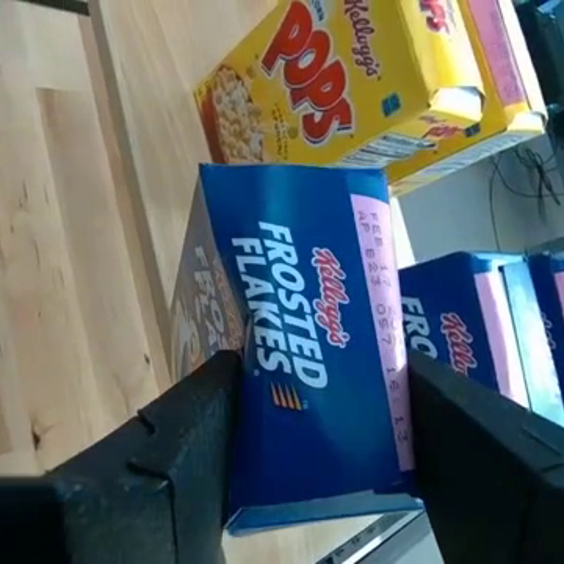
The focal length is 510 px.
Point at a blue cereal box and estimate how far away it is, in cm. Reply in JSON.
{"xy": [285, 296], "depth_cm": 9.6}
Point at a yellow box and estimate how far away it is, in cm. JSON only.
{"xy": [345, 85], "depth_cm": 19.4}
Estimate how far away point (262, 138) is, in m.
0.231
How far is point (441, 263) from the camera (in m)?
0.171
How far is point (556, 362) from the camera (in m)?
0.196
